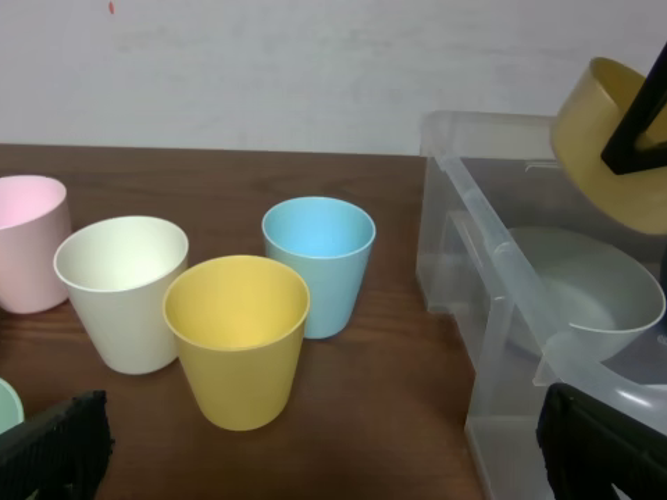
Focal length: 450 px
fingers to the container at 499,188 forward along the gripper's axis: 28.6 cm
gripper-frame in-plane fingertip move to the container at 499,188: right by 15.1 cm, down by 4.5 cm
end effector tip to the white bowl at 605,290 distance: 35.1 cm
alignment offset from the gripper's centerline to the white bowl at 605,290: right by 23.1 cm, down by 11.4 cm
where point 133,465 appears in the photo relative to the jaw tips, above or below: below
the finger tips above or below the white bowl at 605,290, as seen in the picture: below
